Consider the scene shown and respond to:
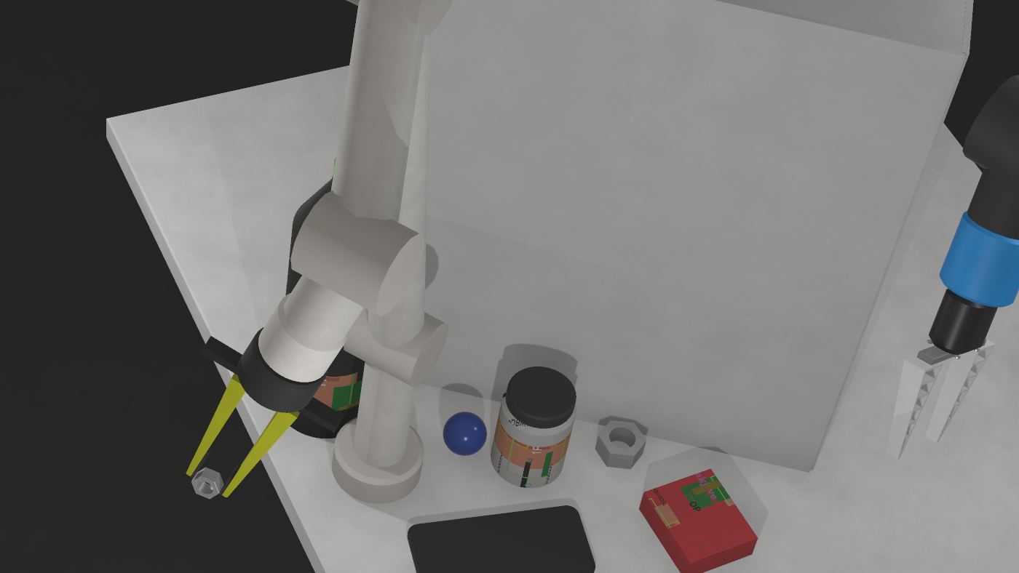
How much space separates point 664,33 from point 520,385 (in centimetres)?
38.8

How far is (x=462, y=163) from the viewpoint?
1999 millimetres

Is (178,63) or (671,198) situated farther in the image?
(178,63)

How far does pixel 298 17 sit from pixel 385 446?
1.651 meters

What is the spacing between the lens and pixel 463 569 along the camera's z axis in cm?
207.5

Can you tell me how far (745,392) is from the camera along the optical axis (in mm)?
2143

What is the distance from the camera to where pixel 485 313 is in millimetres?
2130

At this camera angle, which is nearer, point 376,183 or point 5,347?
point 376,183

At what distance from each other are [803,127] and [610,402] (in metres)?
0.395

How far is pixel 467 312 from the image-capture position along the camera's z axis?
2.133 meters

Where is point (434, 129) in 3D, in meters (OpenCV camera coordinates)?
(-0.062, -0.130, 1.977)

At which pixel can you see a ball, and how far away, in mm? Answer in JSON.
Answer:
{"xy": [464, 433], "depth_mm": 2139}

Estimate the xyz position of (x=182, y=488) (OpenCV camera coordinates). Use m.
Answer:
(-0.413, 0.255, 3.017)

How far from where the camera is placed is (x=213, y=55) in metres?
3.545

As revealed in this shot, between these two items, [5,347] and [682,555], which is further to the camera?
[5,347]

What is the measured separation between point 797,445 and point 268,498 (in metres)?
1.022

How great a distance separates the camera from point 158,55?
11.579 ft

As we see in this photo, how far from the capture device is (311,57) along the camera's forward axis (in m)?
3.571
